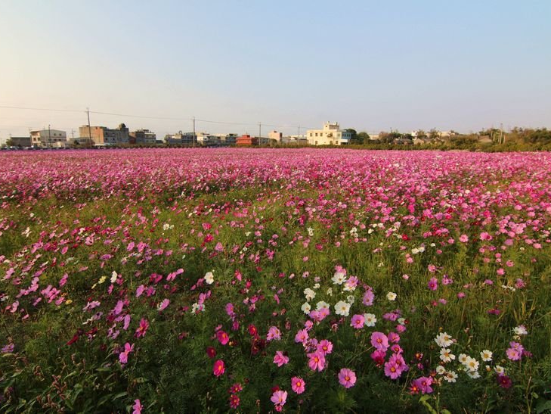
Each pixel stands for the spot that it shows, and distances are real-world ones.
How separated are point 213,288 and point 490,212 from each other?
4.13 m

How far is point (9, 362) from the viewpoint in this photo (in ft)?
6.59

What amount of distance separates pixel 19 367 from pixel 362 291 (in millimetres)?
2644

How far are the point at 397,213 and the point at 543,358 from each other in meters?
2.68

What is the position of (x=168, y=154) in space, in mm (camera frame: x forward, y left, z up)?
(24823, 8981, 4416)

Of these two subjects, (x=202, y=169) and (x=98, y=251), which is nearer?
(x=98, y=251)

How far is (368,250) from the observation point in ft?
12.5

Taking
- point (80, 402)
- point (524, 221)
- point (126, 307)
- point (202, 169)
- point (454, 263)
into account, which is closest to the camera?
point (80, 402)

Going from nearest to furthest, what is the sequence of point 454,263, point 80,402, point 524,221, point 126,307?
1. point 80,402
2. point 126,307
3. point 454,263
4. point 524,221

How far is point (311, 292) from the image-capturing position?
7.37 feet

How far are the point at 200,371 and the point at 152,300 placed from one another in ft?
3.89

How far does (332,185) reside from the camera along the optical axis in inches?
285

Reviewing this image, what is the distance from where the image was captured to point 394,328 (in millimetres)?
2201

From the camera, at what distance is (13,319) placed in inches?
108

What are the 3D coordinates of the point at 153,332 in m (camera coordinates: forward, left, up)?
(1.95, 0.80, -0.82)

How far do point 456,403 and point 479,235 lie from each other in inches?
112

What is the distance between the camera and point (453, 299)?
2683mm

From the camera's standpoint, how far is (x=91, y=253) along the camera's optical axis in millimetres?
3643

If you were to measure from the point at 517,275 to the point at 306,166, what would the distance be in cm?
875

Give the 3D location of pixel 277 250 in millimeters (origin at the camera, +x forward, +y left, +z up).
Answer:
(3833, -14, -546)

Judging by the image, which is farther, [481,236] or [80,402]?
[481,236]

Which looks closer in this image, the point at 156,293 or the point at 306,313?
the point at 306,313

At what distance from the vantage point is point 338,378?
63.5 inches
